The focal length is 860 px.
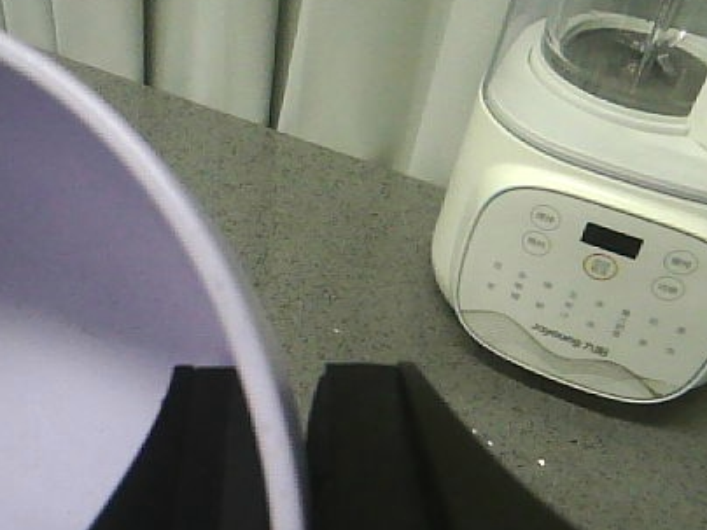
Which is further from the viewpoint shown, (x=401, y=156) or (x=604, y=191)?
(x=401, y=156)

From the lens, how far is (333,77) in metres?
0.708

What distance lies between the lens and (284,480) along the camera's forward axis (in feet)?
0.287

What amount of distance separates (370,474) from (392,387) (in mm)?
17

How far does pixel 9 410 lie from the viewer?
15.8 centimetres

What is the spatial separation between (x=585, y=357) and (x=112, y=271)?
43.4 centimetres

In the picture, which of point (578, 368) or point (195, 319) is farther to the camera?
point (578, 368)

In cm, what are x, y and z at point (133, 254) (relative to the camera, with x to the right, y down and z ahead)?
(-3.5, -0.2, 13.6)

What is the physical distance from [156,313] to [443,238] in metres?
0.439

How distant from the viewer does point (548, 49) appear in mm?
538

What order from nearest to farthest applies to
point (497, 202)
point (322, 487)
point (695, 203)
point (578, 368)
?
point (322, 487)
point (695, 203)
point (497, 202)
point (578, 368)

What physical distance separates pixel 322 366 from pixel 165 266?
436 mm

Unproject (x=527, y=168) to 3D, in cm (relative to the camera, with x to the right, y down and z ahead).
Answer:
(9.7, -5.4, 48.8)

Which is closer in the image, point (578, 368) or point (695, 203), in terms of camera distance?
point (695, 203)

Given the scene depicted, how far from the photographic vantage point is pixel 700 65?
49.7 centimetres

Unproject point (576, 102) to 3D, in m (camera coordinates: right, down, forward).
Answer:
(0.127, -0.093, 0.499)

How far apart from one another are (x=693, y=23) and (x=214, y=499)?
0.472 metres

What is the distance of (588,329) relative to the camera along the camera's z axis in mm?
522

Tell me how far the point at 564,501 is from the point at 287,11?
1.406ft

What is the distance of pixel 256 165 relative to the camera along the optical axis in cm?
71.7

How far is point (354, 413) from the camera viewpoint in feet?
0.350

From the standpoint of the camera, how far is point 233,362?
0.131 meters

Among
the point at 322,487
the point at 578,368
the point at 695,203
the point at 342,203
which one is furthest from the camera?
the point at 342,203
